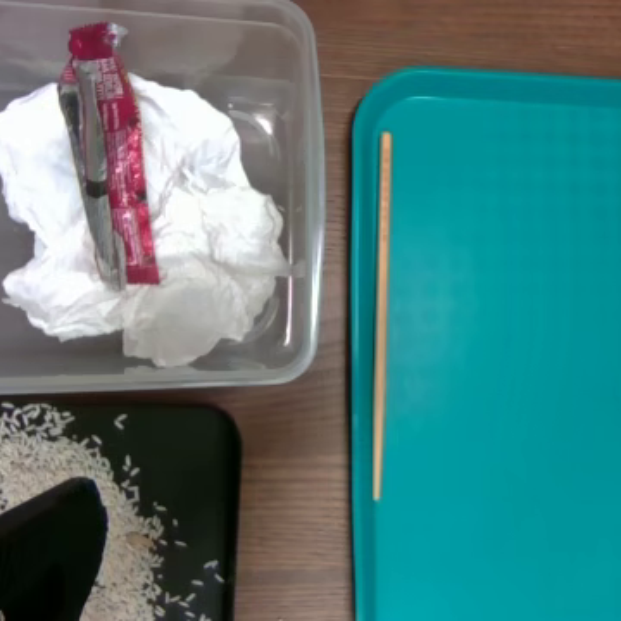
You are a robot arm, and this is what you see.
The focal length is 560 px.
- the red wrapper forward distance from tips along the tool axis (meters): 0.200
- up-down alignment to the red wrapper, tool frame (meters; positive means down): -0.062
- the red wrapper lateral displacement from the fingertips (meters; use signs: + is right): -0.125
